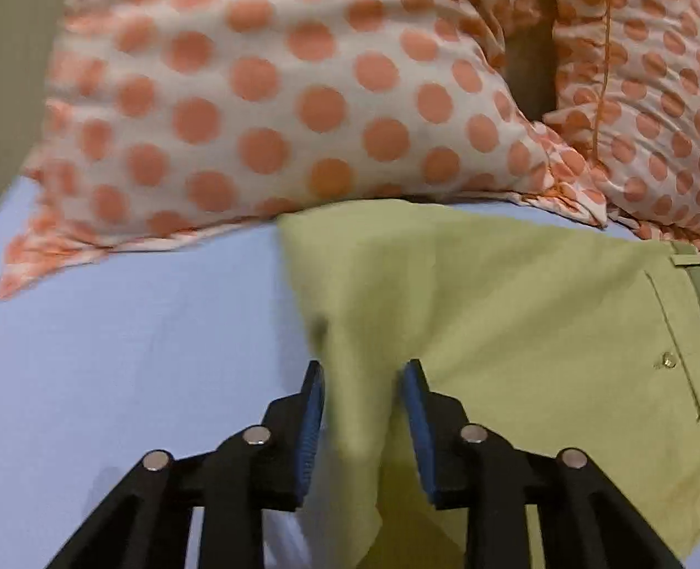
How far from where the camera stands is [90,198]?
6.52 inches

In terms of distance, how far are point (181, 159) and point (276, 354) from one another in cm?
12.1

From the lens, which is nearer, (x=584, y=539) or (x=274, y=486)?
(x=584, y=539)

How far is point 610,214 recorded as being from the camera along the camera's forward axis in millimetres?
258

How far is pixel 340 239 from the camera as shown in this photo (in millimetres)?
155

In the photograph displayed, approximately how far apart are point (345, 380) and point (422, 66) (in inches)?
7.60

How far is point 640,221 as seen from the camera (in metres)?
0.251

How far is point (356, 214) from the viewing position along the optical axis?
6.90 inches

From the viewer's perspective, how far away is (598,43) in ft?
0.669

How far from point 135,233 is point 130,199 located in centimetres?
2.5

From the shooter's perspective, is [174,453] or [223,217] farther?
[223,217]

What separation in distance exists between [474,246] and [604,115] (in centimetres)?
24.6

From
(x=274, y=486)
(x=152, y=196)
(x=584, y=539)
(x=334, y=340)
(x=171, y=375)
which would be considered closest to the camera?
(x=584, y=539)

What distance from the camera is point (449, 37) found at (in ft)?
0.624

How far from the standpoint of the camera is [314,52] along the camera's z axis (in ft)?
0.532

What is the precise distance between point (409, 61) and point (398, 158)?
67 millimetres

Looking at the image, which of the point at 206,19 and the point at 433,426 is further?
the point at 206,19

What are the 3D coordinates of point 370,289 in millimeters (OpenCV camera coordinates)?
(8, 2, 133)

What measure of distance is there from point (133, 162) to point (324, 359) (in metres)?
0.158

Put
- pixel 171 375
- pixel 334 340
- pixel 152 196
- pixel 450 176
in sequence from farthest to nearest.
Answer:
pixel 450 176
pixel 152 196
pixel 171 375
pixel 334 340

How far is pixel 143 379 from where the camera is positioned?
0.145 metres

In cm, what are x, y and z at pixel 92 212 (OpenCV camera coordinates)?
(-16.8, -4.7, 17.1)

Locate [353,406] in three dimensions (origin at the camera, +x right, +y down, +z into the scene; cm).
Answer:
(0.1, 4.1, 11.0)
